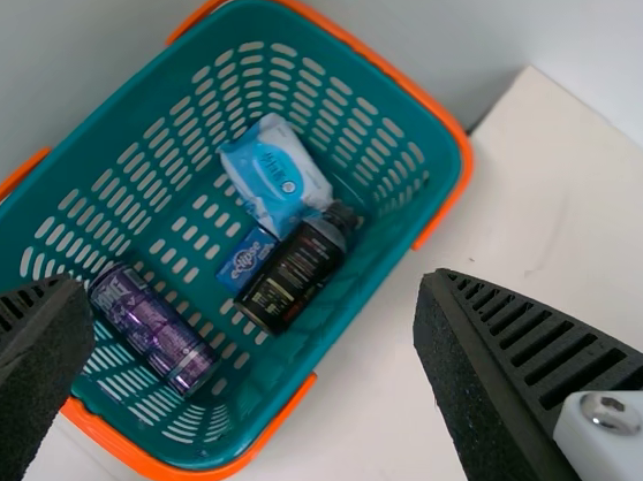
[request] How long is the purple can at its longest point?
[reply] 15.4 centimeters.
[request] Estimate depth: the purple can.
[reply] 45.4 centimeters.
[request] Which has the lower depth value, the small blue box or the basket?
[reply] The basket.
